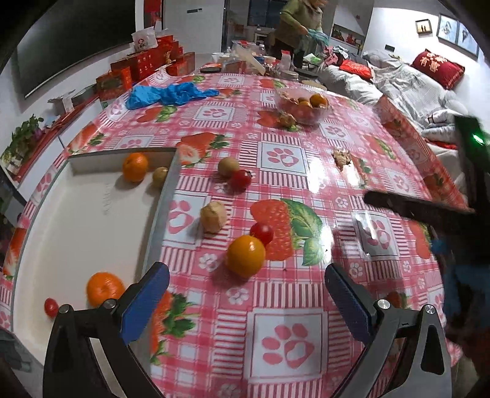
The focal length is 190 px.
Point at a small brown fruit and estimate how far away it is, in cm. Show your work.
Pixel: (228, 165)
Edges: (219, 173), (236, 159)
Size in the image = sqrt((236 - 219)**2 + (173 - 159)**2) = 22 px
True size ~ 2.7 cm
Distance from the camera = focal length * true size / size in the image = 190 * 2.7 / 22 = 23.3 cm
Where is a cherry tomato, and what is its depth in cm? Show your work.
Pixel: (259, 230)
Edges: (253, 225), (272, 240)
Size in the image = sqrt((272 - 253)**2 + (240 - 225)**2) = 24 px
True size ~ 2.3 cm
Distance from the camera = focal length * true size / size in the image = 190 * 2.3 / 24 = 18.2 cm
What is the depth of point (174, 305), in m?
0.145
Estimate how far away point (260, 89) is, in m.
0.448
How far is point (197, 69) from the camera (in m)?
2.343
